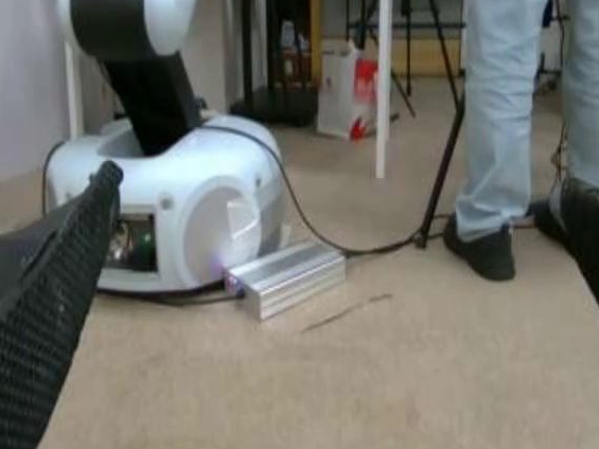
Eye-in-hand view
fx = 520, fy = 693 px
Work out whether the spot at pixel (134, 336) or the spot at pixel (349, 252) is the more distant one. The spot at pixel (349, 252).
Determine whether the spot at pixel (309, 411) is located at a distance greater than 30 centimetres from the camera. Yes.
distance camera the spot at pixel (597, 264) 10.0 centimetres.
Give the depth of the spot at pixel (226, 59) relative to the camera. 222.7 centimetres.
distance the spot at pixel (226, 59) and the spot at pixel (309, 411) 164.5 centimetres.
Give an estimate of the distance between the spot at pixel (597, 264) and the spot at pixel (442, 364). 83.4 centimetres.
Which is closer: the spot at pixel (442, 364), the spot at pixel (338, 245)? The spot at pixel (442, 364).
